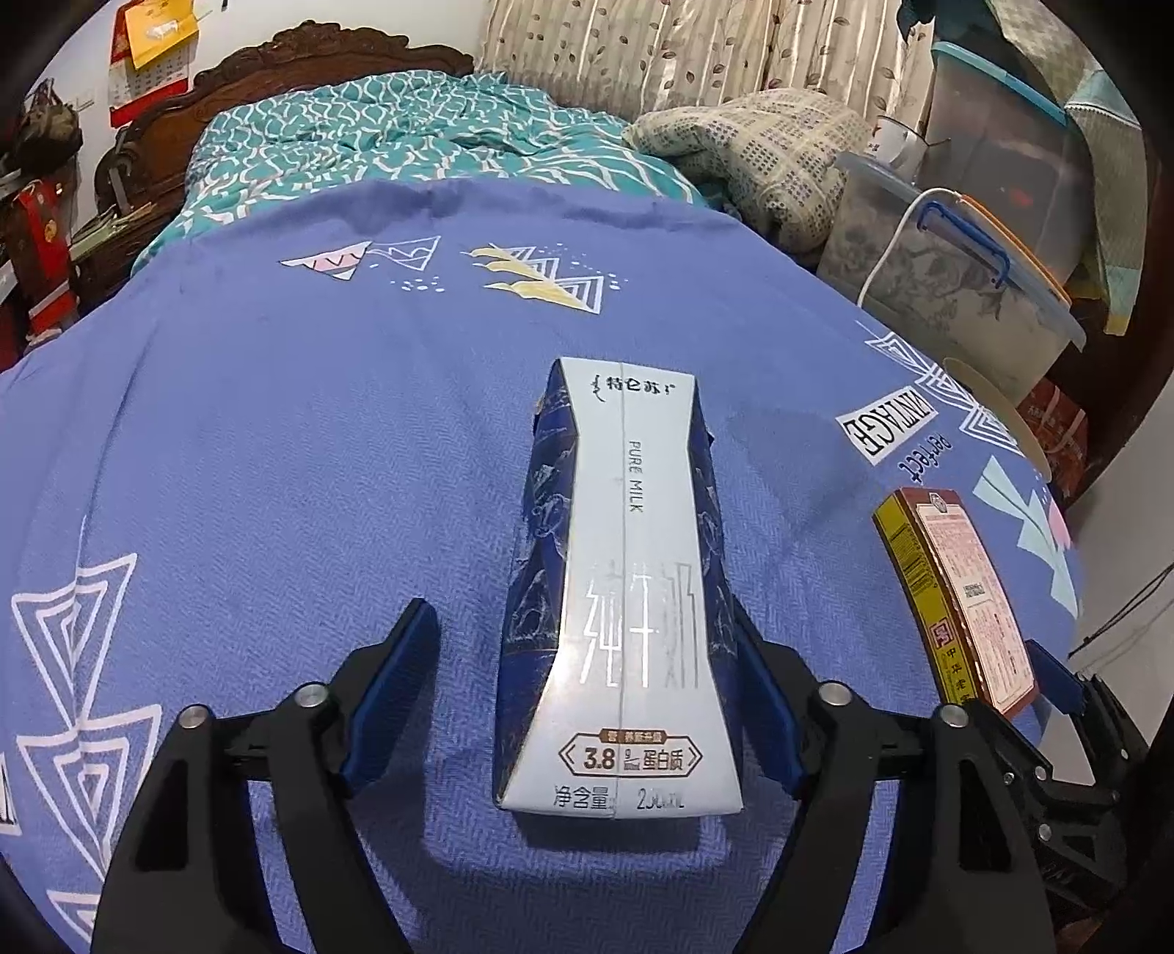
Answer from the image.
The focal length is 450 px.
the box at [617, 677] real width:
4.7 cm.
depth of the blue blanket at [279, 442]:
15.8 cm.
the box at [617, 677] camera depth:
7.6 cm.
